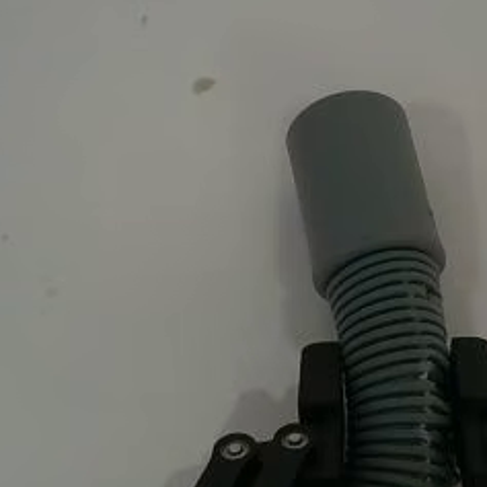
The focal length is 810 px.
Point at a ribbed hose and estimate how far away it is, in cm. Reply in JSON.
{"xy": [387, 301], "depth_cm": 16.8}
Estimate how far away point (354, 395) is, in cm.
16.1
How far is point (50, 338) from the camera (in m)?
0.191
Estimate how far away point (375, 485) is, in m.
0.153
